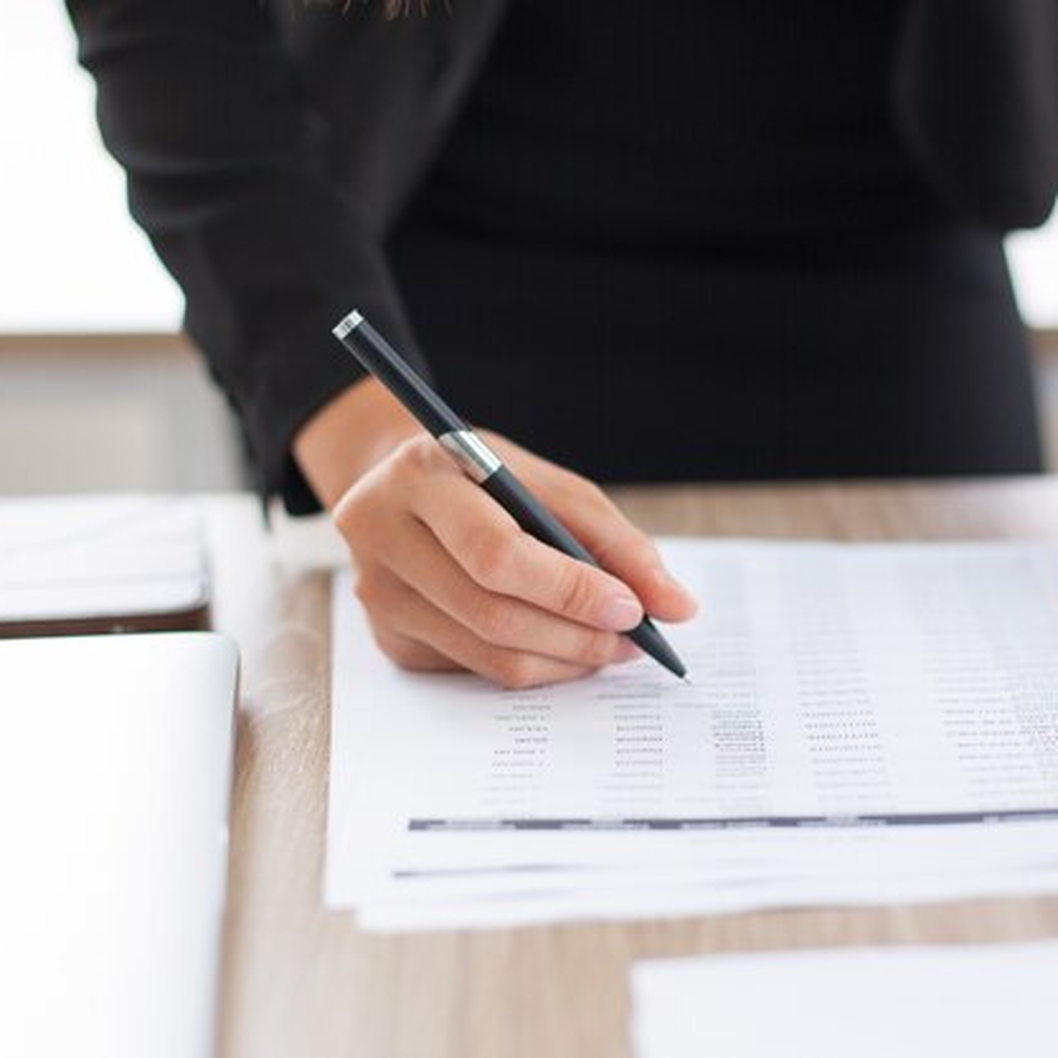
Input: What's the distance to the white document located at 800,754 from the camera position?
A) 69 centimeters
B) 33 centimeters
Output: A
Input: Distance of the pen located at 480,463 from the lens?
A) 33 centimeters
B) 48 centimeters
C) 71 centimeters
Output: C
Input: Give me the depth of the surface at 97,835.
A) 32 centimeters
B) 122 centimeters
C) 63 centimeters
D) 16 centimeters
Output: C
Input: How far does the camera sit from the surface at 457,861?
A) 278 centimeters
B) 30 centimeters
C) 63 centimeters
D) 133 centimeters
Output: C
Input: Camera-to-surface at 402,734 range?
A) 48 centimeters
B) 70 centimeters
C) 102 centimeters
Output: B
